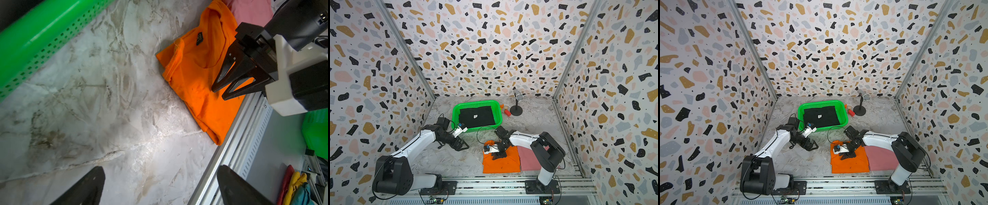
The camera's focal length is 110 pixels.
Distance from the fingertips to the orange t-shirt @ (x=195, y=70): 7 inches.
